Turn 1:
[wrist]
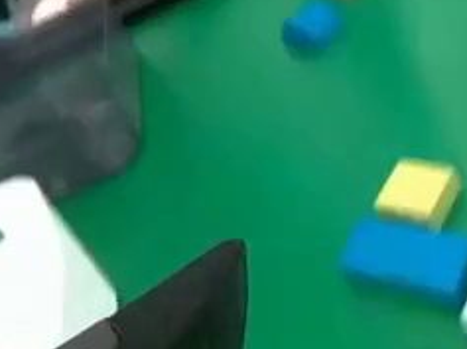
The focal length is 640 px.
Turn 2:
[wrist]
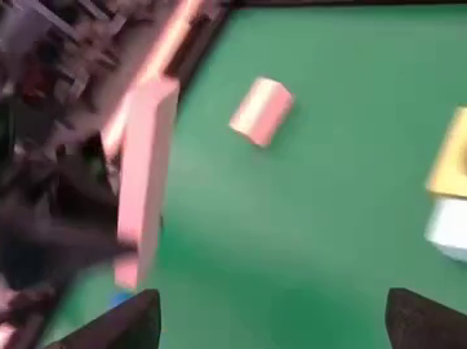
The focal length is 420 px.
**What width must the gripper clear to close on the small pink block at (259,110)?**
Around 4.6 centimetres

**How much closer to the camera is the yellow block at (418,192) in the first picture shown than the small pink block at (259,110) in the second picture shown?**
11.0 centimetres

